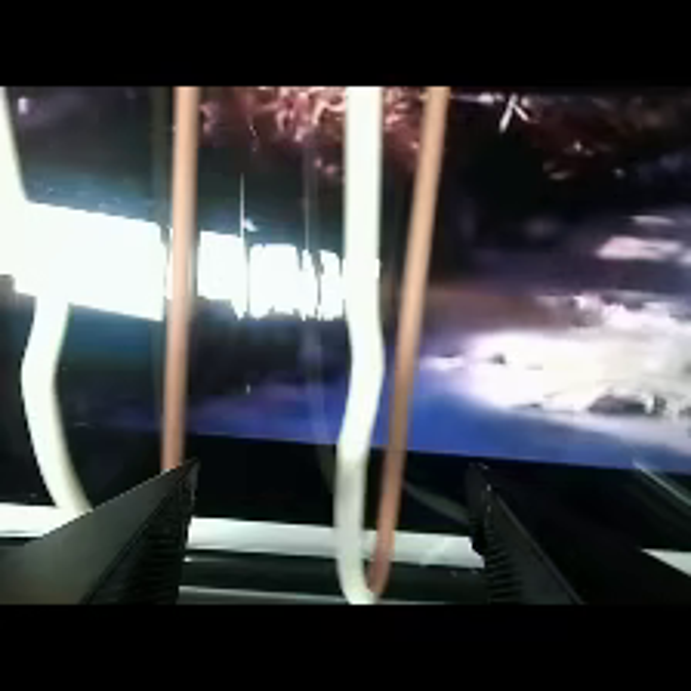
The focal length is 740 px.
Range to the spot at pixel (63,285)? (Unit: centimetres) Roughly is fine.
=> roughly 26cm
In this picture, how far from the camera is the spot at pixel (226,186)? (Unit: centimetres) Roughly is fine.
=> roughly 26cm
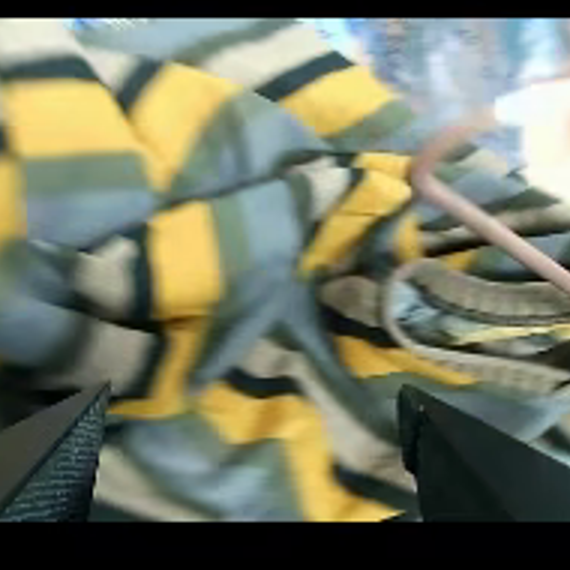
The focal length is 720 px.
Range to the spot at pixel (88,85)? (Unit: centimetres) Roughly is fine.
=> roughly 28cm
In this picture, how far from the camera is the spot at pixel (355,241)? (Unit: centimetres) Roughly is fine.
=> roughly 37cm
